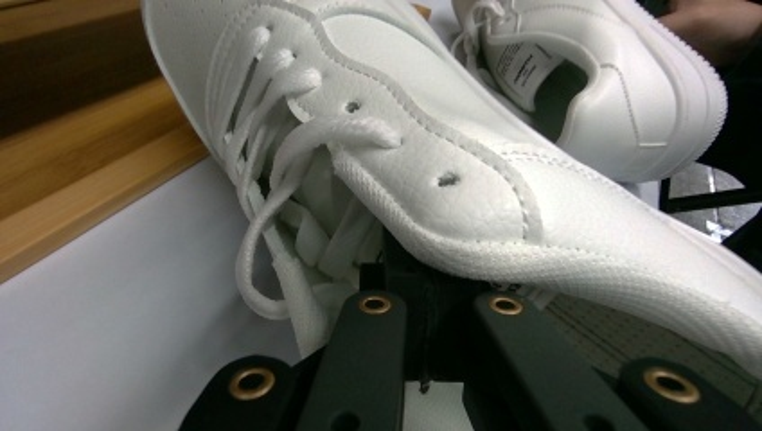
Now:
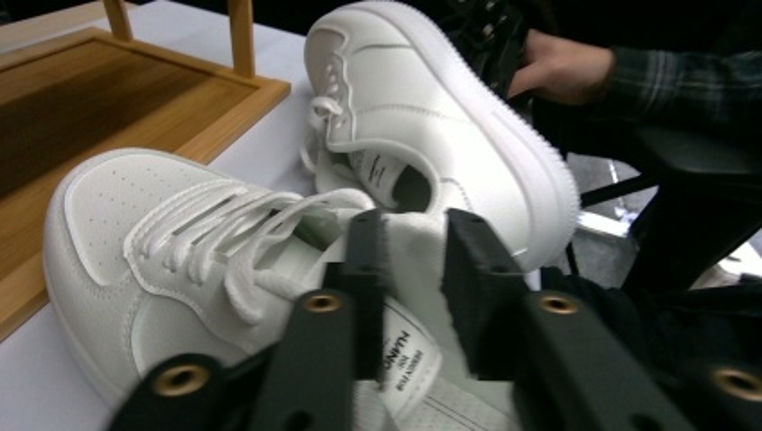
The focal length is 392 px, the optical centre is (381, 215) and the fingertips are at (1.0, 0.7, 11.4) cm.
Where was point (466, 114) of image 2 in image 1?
[625, 22]
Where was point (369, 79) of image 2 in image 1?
out of view
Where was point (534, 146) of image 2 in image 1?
[690, 55]
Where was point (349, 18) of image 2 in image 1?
out of view
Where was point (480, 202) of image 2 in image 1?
[635, 88]
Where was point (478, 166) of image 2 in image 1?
[636, 60]
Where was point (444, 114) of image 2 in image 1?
[607, 17]
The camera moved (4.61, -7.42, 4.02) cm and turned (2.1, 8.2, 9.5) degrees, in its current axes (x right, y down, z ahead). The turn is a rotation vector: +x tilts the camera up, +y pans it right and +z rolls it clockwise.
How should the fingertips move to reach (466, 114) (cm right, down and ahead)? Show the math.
In image 1: (625, 22)
Lens distortion: small
With the camera's turn undone = (625, 22) rotated by (-2.1, -8.2, -9.5) degrees = (520, 22)
Disparity in y = 22 - 114 = -92 px
Pixels from centre = 22 - 215 = -193 px
Depth = (focal length × move down - pixels from centre × move ahead) / disparity = (392 × (-7.42) - (-193) × 4.02) / (-92) = (-2908.64 - (-775.86)) / (-92) = -2132.78 / (-92) = 23.2 cm
Right of the camera = (x - centre x) × depth / focal length = (466 - 381) × 23.2 / 392 = 5.0 cm
Down from the camera = (y - centre y) × depth / focal length = (114 - 215) × 23.2 / 392 = -6.0 cm
Offset = (right, down, depth) - fingertips = (5.0, -6.0, 23.2) - (1.0, 0.7, 11.4) = (4.0, -6.7, 11.8) cm
Between the fingers? no
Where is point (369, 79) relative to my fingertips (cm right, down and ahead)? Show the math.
In image 1: out of view, so can't triangulate
Depth ≈ 24.3 cm
Right of the camera = (x - centre x) × depth / focal length = (369 - 381) × 24.3 / 392 = -0.7 cm
Down from the camera = (y - centre y) × depth / focal length = (79 - 215) × 24.3 / 392 = -8.4 cm
Offset = (right, down, depth) - fingertips = (-0.7, -8.4, 24.3) - (1.0, 0.7, 11.4) = (-1.7, -9.1, 12.9) cm
Between the fingers? no
